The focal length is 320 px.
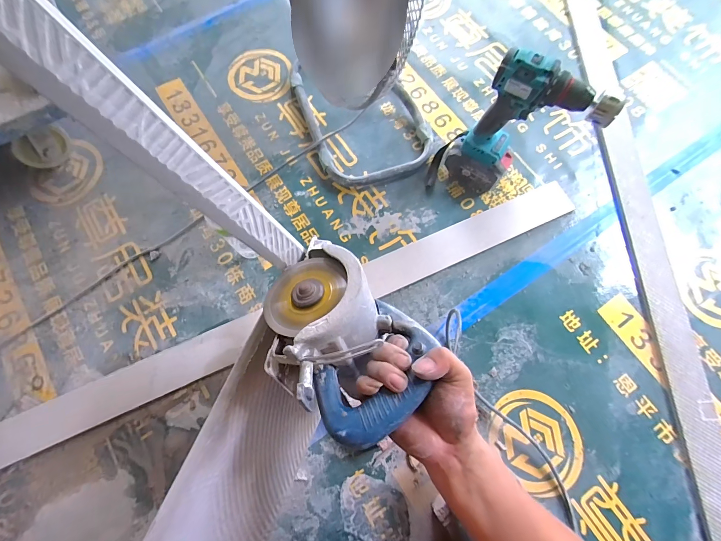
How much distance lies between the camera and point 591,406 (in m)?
0.586

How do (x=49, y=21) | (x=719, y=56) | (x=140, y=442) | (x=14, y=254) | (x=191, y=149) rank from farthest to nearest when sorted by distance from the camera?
(x=719, y=56), (x=14, y=254), (x=140, y=442), (x=191, y=149), (x=49, y=21)

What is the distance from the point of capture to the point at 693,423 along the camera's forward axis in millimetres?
571

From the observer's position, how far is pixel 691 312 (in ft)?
2.088

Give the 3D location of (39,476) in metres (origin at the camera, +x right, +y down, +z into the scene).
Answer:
(-0.544, 0.349, 0.551)

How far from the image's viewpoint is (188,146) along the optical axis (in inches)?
9.50

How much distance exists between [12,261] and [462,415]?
894 mm

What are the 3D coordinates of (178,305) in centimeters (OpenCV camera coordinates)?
(-35.6, 6.9, 63.8)

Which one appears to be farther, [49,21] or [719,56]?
[719,56]

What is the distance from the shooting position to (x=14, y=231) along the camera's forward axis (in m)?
0.677

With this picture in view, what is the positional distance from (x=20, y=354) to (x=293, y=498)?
0.573m

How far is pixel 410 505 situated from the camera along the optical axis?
0.542 m

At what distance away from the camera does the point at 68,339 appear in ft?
2.018

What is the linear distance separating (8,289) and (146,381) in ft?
1.191

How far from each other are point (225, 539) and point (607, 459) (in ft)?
2.021

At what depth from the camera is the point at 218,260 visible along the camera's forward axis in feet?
2.165

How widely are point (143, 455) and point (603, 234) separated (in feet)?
3.174

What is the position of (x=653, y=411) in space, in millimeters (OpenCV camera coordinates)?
(529, 254, 585)

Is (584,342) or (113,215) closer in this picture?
(584,342)

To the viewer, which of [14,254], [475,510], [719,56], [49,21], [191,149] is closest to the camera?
[49,21]

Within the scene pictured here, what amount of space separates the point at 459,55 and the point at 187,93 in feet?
2.206

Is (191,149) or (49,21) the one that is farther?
(191,149)

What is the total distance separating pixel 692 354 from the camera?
2.013ft
